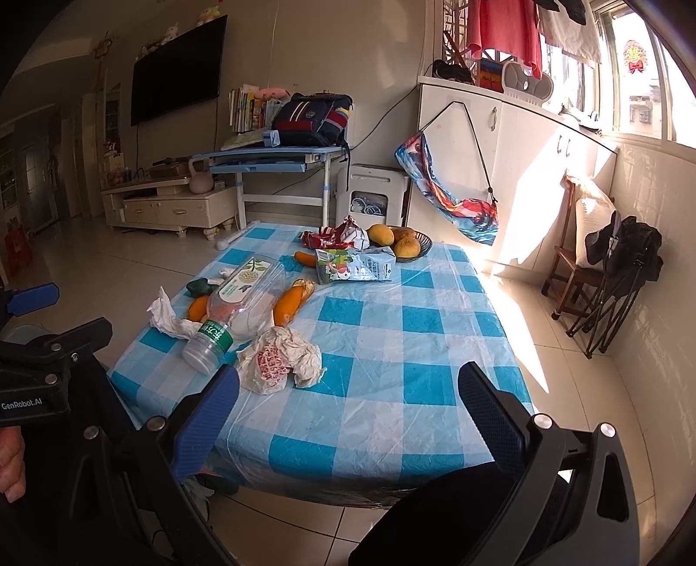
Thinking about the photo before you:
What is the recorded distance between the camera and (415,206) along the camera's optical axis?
4.241 ft

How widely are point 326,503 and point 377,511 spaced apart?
0.330 metres

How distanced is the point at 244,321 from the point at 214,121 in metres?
1.948

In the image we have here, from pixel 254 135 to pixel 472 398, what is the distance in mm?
1544

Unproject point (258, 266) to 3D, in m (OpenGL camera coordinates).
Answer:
(-0.109, 0.032, -0.312)

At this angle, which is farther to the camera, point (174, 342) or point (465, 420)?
point (174, 342)

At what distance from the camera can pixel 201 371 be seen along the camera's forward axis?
24.5cm

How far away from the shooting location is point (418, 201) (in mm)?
1277

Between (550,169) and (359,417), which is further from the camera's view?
(550,169)

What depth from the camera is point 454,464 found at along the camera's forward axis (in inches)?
7.07

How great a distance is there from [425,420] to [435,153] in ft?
4.095

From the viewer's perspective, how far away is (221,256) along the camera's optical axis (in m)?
0.470

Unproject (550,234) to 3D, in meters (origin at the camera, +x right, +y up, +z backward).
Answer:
(1.112, 0.320, -1.144)

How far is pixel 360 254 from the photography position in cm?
41.5

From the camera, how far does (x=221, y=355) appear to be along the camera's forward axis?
9.91 inches

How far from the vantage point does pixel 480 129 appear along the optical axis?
99.1 cm

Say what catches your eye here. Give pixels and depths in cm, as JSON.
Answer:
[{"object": "flattened carton", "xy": [355, 267], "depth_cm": 40.9}, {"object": "shiny red snack bag", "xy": [333, 237], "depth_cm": 50.9}]

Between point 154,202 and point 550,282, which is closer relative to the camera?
point 550,282
